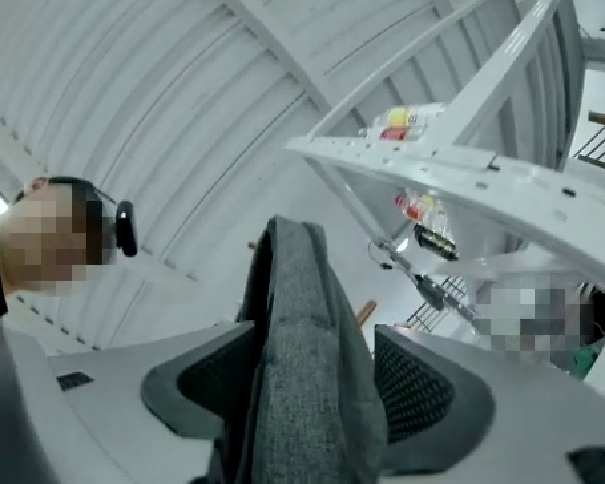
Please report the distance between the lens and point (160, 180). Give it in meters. 1.226
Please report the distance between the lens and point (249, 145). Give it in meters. 1.307
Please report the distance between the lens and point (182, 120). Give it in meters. 1.091
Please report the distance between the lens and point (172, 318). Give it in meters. 1.787
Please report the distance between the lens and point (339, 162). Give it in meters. 0.307
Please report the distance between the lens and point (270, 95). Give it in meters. 1.173
